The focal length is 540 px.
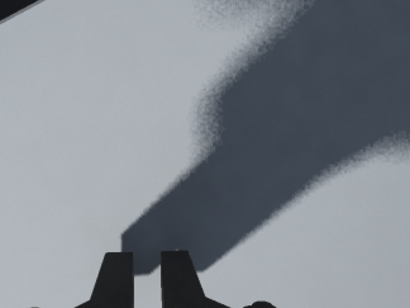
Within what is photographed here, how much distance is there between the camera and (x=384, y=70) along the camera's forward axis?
0.472ft

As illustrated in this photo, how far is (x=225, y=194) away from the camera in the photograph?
5.80 inches

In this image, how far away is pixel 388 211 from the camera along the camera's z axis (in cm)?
15.5

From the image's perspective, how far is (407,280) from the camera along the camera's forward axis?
0.162m

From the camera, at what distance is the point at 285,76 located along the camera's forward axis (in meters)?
0.141
